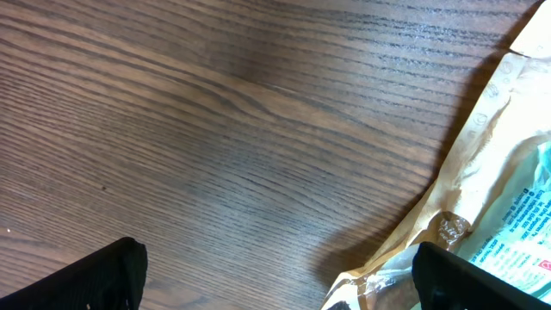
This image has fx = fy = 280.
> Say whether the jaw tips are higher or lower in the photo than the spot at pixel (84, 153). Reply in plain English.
In the photo, the jaw tips appear lower than the spot at pixel (84, 153).
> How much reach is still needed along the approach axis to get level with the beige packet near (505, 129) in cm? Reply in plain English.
5 cm from the fingertips.
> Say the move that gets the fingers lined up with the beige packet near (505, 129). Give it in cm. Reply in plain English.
You'd go 11 cm to the right and 3 cm up.
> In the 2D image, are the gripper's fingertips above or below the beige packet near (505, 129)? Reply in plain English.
The gripper's fingertips appear below the beige packet near (505, 129) in the 2D image.
